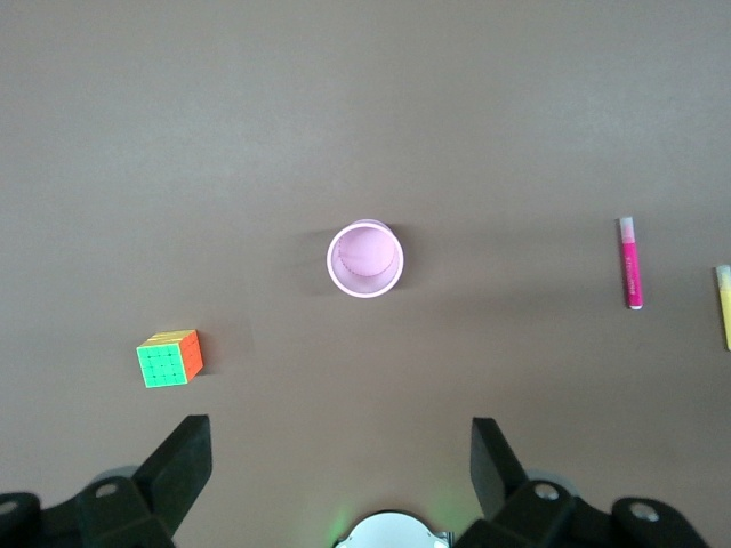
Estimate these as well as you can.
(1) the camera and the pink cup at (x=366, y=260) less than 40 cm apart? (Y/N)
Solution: N
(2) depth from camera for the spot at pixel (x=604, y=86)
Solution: 56.6 cm
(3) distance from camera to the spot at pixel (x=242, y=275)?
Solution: 63.2 cm
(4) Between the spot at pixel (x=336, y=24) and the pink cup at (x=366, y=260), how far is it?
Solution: 30.6 cm
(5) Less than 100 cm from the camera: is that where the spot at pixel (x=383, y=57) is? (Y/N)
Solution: Y
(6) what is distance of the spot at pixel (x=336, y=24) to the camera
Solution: 55.8 cm
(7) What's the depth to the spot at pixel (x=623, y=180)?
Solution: 59.2 cm
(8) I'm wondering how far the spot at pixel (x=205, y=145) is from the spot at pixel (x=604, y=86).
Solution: 53.1 cm
